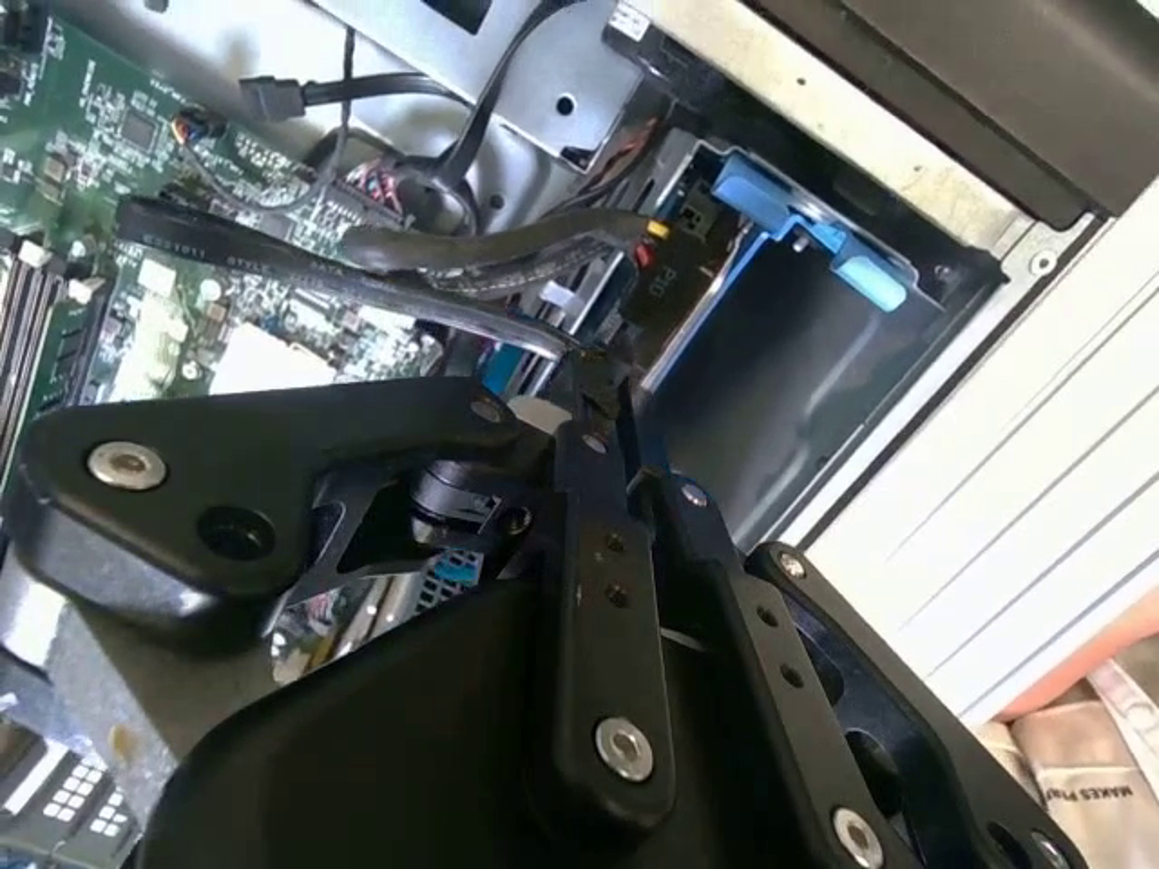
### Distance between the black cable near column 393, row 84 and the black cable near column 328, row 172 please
about 4.6 centimetres

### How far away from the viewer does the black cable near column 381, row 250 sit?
about 14.6 centimetres

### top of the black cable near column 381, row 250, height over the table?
about 15.9 centimetres

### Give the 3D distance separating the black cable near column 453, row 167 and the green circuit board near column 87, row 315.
about 19.3 centimetres

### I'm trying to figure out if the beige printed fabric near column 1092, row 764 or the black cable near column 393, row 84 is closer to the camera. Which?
the black cable

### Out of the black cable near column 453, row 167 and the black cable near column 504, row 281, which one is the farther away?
the black cable near column 453, row 167

